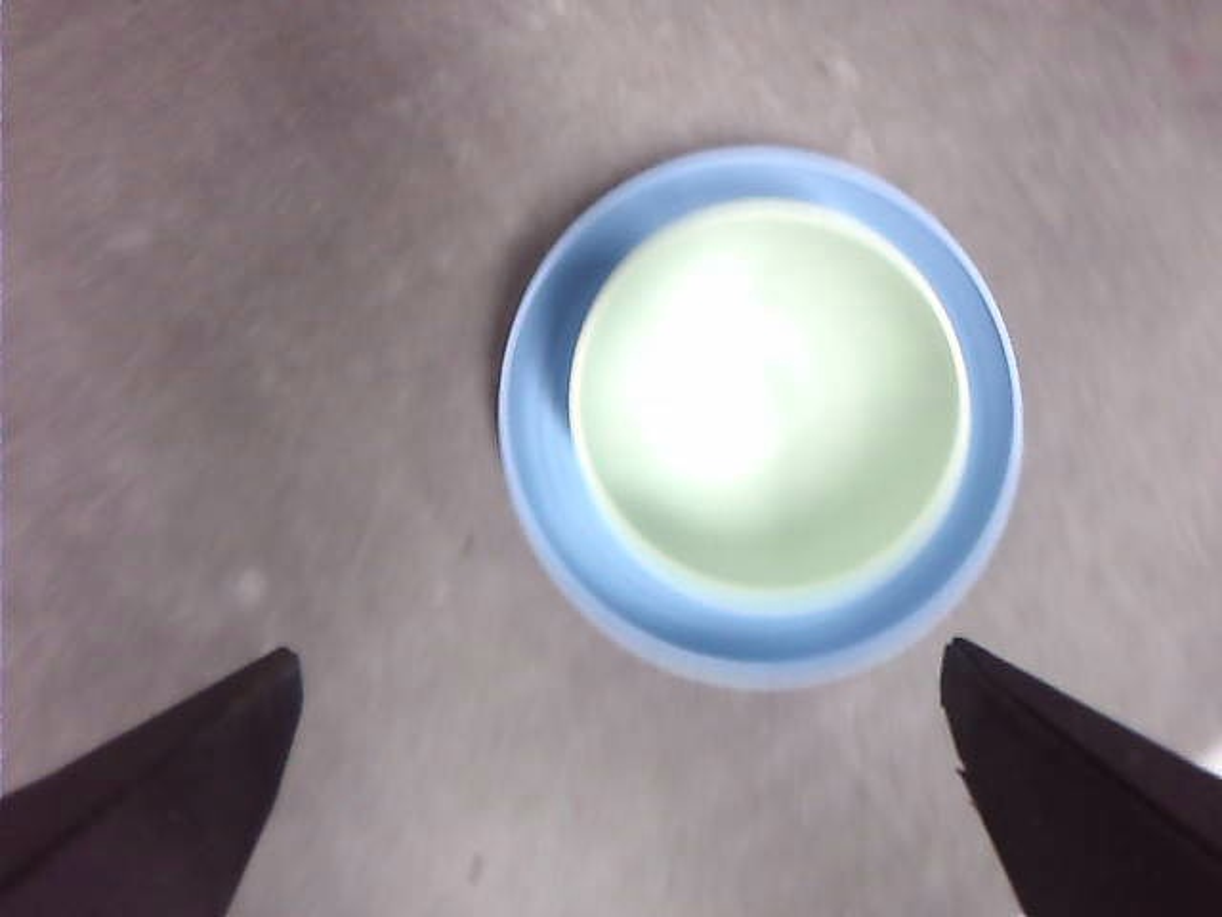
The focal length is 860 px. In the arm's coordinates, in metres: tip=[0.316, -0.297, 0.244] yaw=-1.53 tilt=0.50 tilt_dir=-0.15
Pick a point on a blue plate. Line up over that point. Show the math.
Blue plate: pixel (694, 635)
Spot straight below the gripper: (570, 606)
Offset right in the picture: about 0.047 m
Offset up in the picture: about -0.011 m
Picture right, in the arm's axes = (cos(yaw), sin(yaw)) = (cos(-1.53), sin(-1.53)) = (0.041, -0.999)
Picture up, in the arm's axes = (-sin(yaw), cos(yaw)) = (0.999, 0.041)
Move = offset right * picture right + offset up * picture up = 0.047 * (0.041, -0.999) + (-0.011) * (0.999, 0.041) = (-0.009, -0.047) m
New position = tip + move = (0.316, -0.297) + (-0.009, -0.047) = (0.307, -0.344) m
Length of the move = sqrt((-0.009)^2 + (-0.047)^2) = 0.048 m
Lined up before moving (within 0.02 m)? 0.048 >= 0.02, so no
